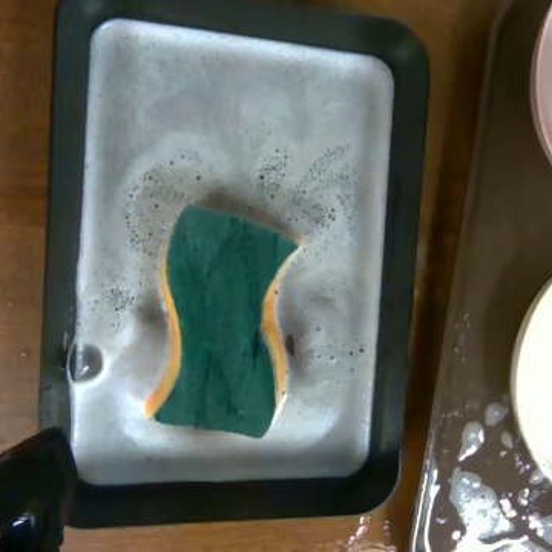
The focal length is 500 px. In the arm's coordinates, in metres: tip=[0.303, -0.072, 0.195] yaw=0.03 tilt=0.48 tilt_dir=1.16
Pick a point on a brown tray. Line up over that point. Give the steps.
Brown tray: pixel (531, 224)
Spot straight below the gripper: (253, 330)
Offset right in the image ~ 0.187 m
Offset up in the image ~ 0.063 m
Image right, in the arm's axes = (cos(yaw), sin(yaw)) = (cos(0.03), sin(0.03)) = (1.000, 0.030)
Image up, in the arm's axes = (-sin(yaw), cos(yaw)) = (-0.030, 1.000)
Move = offset right * image right + offset up * image up = 0.187 * (1.000, 0.030) + 0.063 * (-0.030, 1.000) = (0.185, 0.069) m
Goal = tip + move = (0.303, -0.072) + (0.185, 0.069) = (0.488, -0.003) m
Length of the move = sqrt(0.185**2 + 0.069**2) = 0.197 m
Lined up before the move (within 0.02 m)? 0.197 >= 0.02, so no
